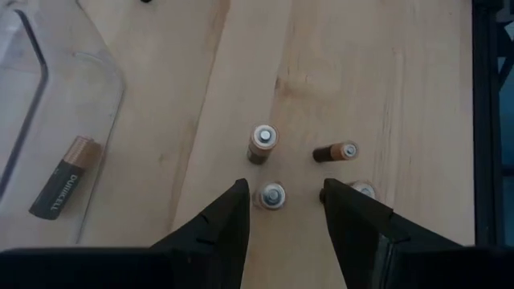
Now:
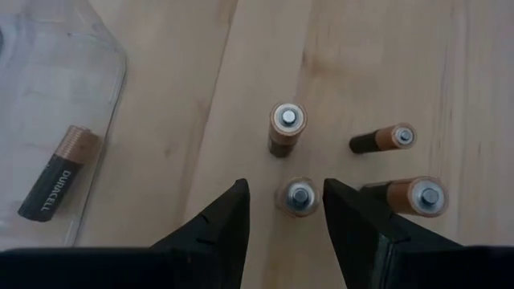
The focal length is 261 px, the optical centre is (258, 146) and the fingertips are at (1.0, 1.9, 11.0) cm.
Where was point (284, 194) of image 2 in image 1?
[260, 193]
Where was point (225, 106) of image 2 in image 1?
[211, 122]
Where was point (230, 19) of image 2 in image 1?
[215, 48]
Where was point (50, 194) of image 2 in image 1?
[59, 195]
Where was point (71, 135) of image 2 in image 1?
[77, 144]
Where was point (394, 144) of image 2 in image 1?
[342, 157]
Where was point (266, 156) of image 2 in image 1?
[245, 163]
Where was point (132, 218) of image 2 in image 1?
[130, 217]
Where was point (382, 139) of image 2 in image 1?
[335, 152]
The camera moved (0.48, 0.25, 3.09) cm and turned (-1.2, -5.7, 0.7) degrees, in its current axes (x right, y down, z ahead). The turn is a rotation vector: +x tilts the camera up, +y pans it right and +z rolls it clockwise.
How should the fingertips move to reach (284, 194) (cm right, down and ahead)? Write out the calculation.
Same point in image 1: (260, 193)
Lens distortion: small
Without the rotation = (260, 193) rotated by (1.2, 5.7, -0.7) degrees = (287, 187)
Shift in y = 187 - 194 = -7 px, too small to triangulate
Depth ~ 9.1 cm
Right of the camera = (x - centre x) * depth / focal length = (284 - 258) * 9.1 / 261 = 0.9 cm
Down from the camera = (y - centre y) * depth / focal length = (194 - 146) * 9.1 / 261 = 1.7 cm
Offset = (right, down, depth) - fingertips = (0.9, 1.7, 9.1) - (1.0, 1.9, 11.0) = (-0.1, -0.2, -1.9) cm
Is that point where the fingertips would close? yes
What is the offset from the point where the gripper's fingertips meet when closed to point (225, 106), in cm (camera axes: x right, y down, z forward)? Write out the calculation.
Same point in image 1: (211, 122)
Lens distortion: small
Without the rotation = (211, 122) rotated by (1.2, 5.7, -0.7) degrees = (237, 117)
Shift in x = 237 - 225 = 12 px
Pixels from centre = 237 - 258 = -21 px
Depth = (focal length * move right - pixels from centre * move ahead) / shift = (261 * 0.48 - (-21) * 3.09) / 12 = (125.28 - (-64.89)) / 12 = 190.17 / 12 = 15.8 cm
Right of the camera = (x - centre x) * depth / focal length = (225 - 258) * 15.8 / 261 = -2.0 cm
Down from the camera = (y - centre y) * depth / focal length = (106 - 146) * 15.8 / 261 = -2.4 cm
Offset = (right, down, depth) - fingertips = (-2.0, -2.4, 15.8) - (1.0, 1.9, 11.0) = (-3.0, -4.3, 4.8) cm
Is that point where the fingertips would close? no
